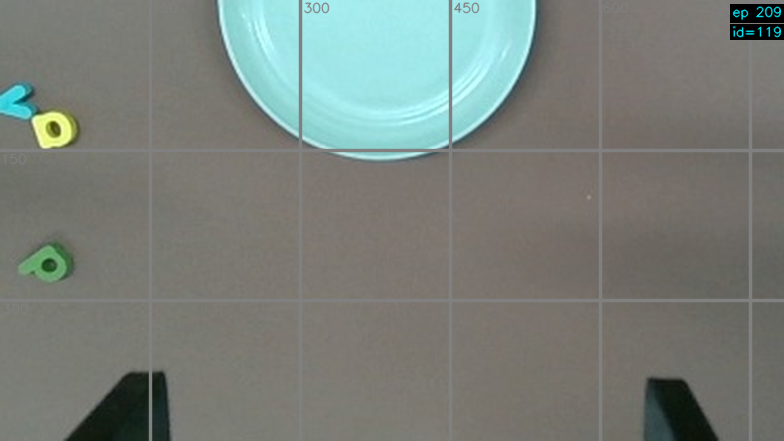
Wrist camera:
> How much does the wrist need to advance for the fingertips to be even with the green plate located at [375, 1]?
37.6 cm
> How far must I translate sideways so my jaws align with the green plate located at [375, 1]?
left 4.6 cm
